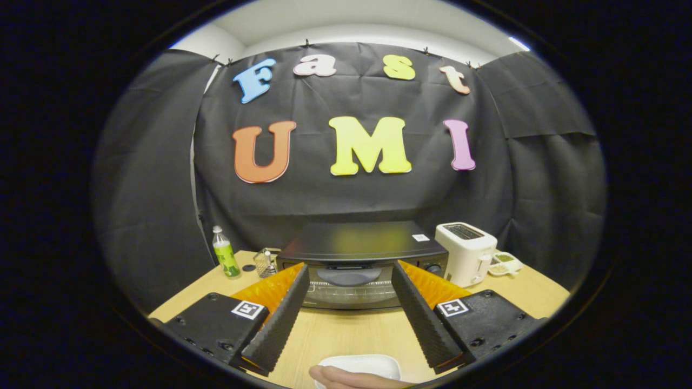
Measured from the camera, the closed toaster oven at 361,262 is 11.2 inches away.
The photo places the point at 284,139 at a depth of 27.0 inches.
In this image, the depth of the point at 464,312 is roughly 2.1 inches.
